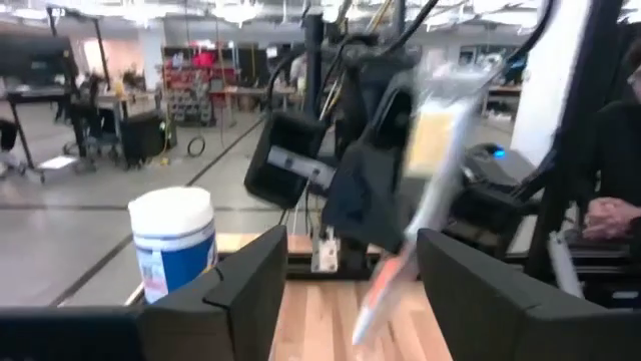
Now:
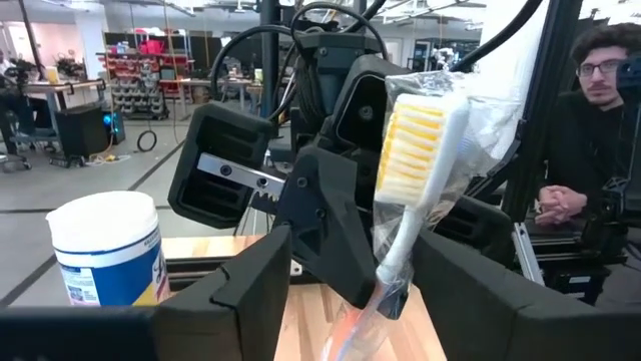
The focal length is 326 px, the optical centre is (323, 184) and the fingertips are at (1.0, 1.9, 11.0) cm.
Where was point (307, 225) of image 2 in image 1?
[353, 206]
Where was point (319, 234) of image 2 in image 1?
[363, 211]
